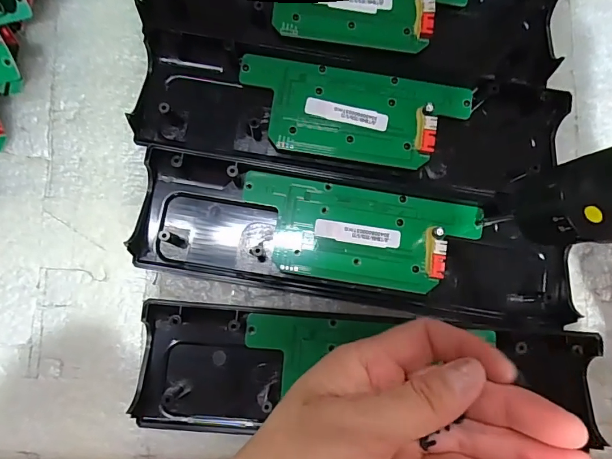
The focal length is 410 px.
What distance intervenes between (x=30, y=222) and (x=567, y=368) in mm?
318

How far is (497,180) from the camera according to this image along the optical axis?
249 mm

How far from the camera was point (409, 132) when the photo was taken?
0.801ft

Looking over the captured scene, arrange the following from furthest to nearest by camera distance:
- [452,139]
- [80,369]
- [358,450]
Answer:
[452,139]
[80,369]
[358,450]

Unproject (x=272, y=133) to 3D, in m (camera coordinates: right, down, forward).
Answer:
(-0.020, -0.056, 0.240)

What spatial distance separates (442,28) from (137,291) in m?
0.243

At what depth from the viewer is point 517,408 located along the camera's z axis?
15.1 cm

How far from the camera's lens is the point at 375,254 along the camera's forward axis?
0.775 ft

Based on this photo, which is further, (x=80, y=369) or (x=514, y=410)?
(x=80, y=369)

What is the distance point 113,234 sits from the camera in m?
0.241

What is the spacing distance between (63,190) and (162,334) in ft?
0.338

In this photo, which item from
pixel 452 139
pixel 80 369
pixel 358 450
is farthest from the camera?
pixel 452 139

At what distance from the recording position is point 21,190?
241 mm

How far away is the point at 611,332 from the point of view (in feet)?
0.815

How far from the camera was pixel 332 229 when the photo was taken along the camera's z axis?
23.7 centimetres

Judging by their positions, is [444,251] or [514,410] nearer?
[514,410]

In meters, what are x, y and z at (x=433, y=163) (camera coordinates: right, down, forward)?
(0.078, -0.041, 0.252)

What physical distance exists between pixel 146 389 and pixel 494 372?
0.173 metres

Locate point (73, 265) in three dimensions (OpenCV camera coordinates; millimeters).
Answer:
(-134, 21, 238)

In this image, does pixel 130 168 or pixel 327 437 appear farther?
pixel 130 168

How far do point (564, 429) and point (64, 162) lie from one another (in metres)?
0.276

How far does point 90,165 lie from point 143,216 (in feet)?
0.159

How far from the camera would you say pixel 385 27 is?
25.1 centimetres
